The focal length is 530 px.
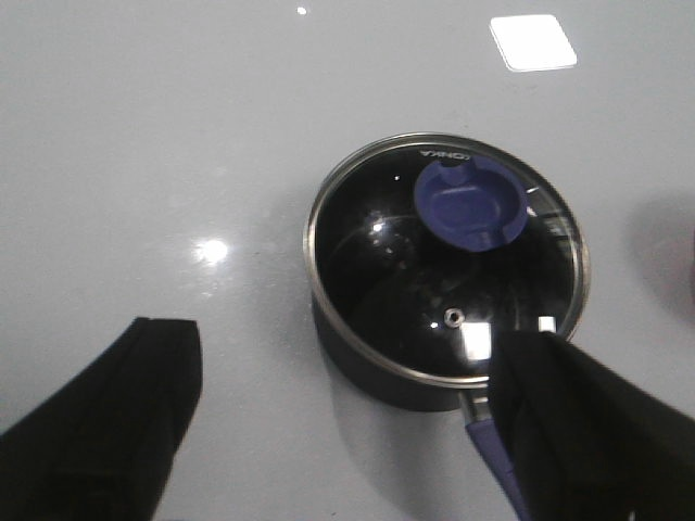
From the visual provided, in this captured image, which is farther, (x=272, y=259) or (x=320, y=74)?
(x=320, y=74)

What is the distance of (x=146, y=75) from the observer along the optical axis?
0.50 metres

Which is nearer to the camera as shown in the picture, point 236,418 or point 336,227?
point 336,227

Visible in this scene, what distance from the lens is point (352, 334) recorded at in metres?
0.29

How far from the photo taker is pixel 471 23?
569 millimetres

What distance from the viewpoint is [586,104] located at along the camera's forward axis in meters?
0.52

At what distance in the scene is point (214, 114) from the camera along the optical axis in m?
0.48

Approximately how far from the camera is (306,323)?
1.274 ft

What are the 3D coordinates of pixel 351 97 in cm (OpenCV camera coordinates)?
(0.3, -13.1, 50.3)

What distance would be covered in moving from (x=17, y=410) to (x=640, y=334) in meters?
0.44

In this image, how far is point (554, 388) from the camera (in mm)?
90

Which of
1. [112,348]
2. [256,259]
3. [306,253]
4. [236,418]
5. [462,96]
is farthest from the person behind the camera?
[462,96]

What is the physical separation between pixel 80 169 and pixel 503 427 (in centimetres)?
43.2

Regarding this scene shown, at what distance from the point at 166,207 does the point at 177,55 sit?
17.3 centimetres

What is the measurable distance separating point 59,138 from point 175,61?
128mm

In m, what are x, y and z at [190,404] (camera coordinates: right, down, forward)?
(-0.030, 0.032, 0.103)

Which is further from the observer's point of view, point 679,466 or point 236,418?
point 236,418

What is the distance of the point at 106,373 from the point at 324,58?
19.02 inches

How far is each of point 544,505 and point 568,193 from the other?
422mm

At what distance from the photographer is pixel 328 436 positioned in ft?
1.15

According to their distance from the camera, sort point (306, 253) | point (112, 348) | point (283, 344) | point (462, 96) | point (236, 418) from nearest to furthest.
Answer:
point (112, 348) < point (306, 253) < point (236, 418) < point (283, 344) < point (462, 96)

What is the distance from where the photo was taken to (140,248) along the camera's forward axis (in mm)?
409

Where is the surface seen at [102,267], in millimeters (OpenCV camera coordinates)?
(-183, 23, 399)
